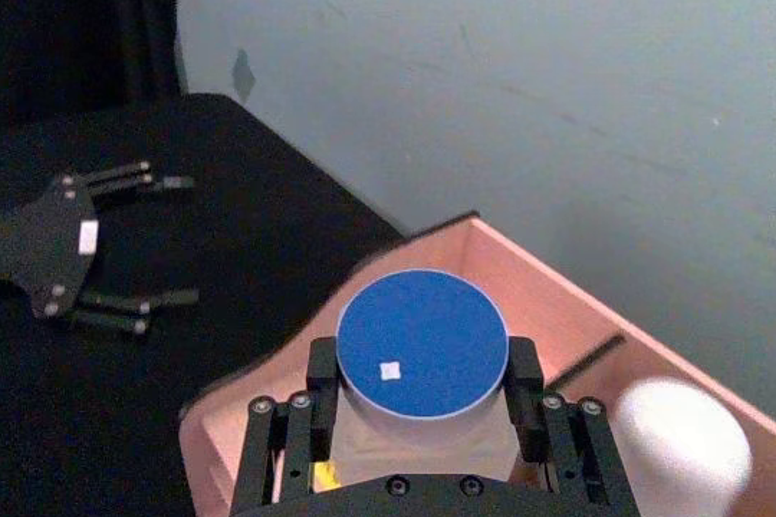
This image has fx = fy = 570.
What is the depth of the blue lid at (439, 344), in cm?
14.8
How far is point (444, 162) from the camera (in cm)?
48.5
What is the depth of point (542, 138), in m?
0.395
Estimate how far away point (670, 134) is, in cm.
32.3
